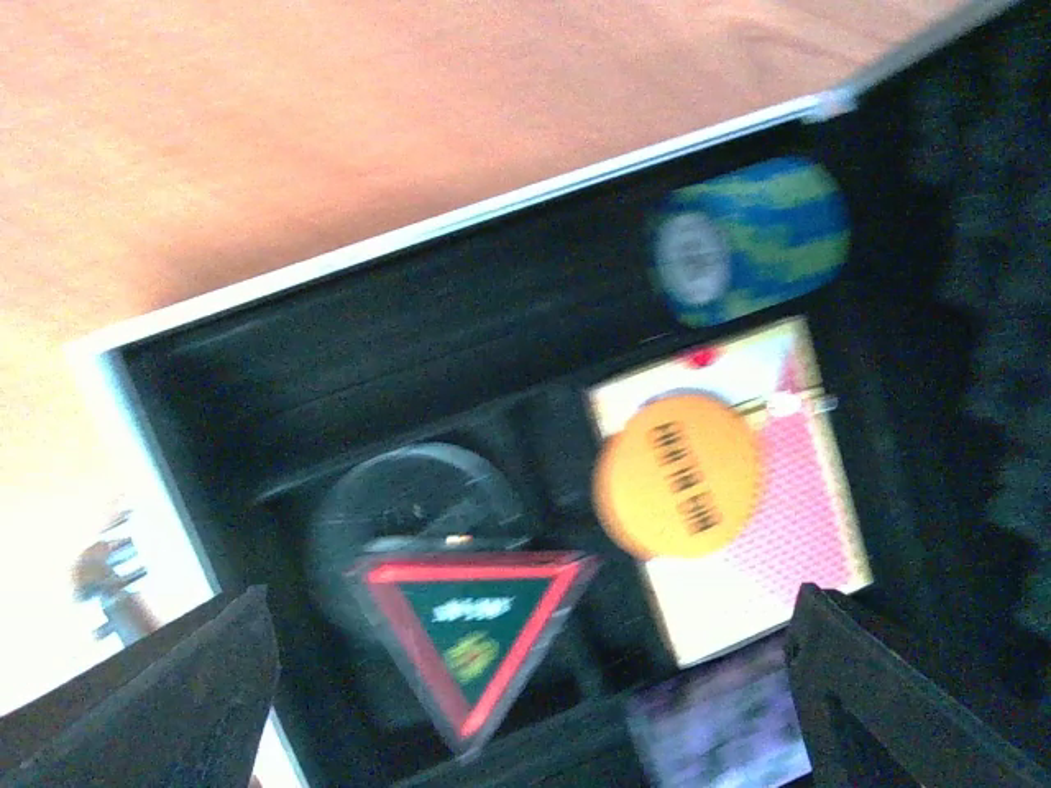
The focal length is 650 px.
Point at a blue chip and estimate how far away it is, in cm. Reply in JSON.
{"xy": [748, 238], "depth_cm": 17.2}
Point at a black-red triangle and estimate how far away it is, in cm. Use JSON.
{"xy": [468, 631], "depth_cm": 19.0}
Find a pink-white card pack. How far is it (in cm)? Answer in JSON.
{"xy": [789, 526], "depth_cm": 19.9}
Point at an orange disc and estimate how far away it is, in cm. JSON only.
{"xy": [677, 476], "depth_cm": 18.7}
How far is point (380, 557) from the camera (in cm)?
18.8
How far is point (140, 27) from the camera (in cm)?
17.7
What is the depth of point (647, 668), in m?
0.203
